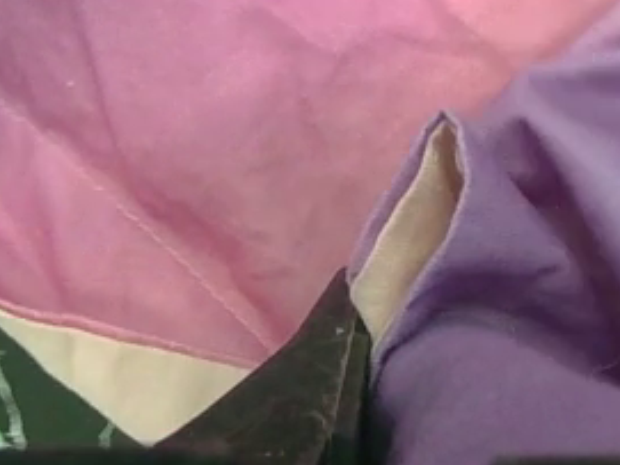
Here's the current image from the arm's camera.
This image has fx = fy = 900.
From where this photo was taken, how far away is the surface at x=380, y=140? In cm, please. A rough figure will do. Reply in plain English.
From where the picture was taken, the surface at x=380, y=140 is about 24 cm away.
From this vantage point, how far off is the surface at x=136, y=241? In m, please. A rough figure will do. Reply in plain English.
From the viewpoint of this photo, the surface at x=136, y=241 is 0.26 m away.
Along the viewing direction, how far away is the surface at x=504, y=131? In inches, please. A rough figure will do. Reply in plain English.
In this image, the depth of the surface at x=504, y=131 is roughly 8 in.
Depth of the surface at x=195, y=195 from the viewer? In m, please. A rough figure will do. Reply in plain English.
The camera sees the surface at x=195, y=195 at a depth of 0.25 m.
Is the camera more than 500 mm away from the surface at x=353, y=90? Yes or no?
No
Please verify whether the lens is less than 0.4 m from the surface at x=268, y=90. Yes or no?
Yes
